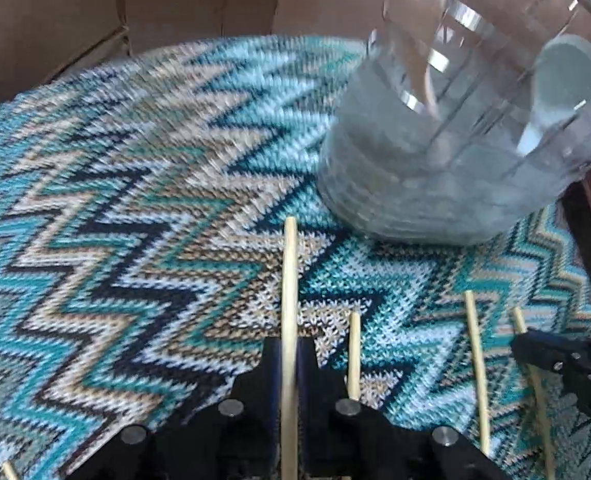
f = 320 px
**What is the depth value of the point at x=128, y=215 in mm?**
about 161 millimetres

**What is the depth value of the point at x=312, y=231 in mm?**
about 177 millimetres

**What is the depth value of the point at x=202, y=280 in mm?**
about 153 millimetres

**What is the depth value of the point at x=361, y=176 in mm?**
about 142 millimetres

**What is the depth value of the point at x=444, y=231 in mm?**
about 162 millimetres

